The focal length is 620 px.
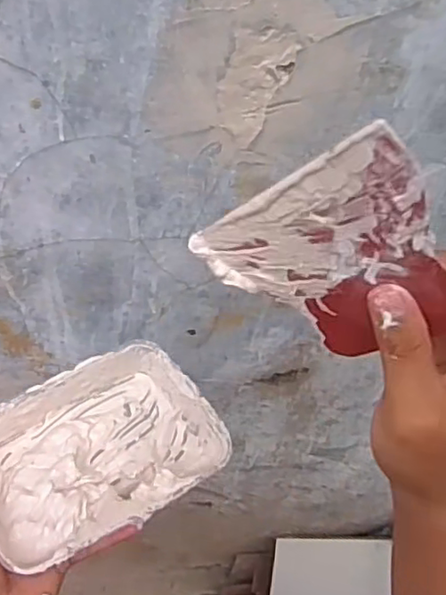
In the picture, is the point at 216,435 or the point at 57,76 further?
the point at 216,435

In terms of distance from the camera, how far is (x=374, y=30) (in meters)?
0.365

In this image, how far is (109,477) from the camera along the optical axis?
421 mm

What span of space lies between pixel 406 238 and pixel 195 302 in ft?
0.988

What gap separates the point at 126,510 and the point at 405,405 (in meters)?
0.190

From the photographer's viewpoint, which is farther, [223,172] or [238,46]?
[223,172]

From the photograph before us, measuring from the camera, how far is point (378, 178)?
254 millimetres

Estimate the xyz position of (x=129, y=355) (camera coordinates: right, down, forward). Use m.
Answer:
(-0.072, 0.044, 0.456)

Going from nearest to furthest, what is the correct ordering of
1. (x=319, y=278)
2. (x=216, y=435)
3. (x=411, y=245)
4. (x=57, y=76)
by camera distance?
(x=411, y=245)
(x=319, y=278)
(x=57, y=76)
(x=216, y=435)

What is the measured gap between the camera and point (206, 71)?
1.206 feet

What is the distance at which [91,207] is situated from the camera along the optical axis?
17.28 inches

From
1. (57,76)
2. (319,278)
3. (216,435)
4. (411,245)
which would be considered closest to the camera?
(411,245)

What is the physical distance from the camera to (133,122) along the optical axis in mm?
388

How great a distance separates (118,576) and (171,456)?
41.19 inches

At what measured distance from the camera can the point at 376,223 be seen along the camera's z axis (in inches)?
10.60

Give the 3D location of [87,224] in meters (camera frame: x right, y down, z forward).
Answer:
(-0.102, -0.054, 0.451)

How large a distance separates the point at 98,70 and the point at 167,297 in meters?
0.224

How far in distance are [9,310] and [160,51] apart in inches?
10.71

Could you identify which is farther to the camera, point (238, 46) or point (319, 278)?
point (238, 46)

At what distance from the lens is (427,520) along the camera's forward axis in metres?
0.318

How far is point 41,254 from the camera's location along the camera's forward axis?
0.470 m

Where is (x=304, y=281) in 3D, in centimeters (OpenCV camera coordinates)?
(3.8, -0.7, 31.3)

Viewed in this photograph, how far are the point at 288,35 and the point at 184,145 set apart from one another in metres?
0.093
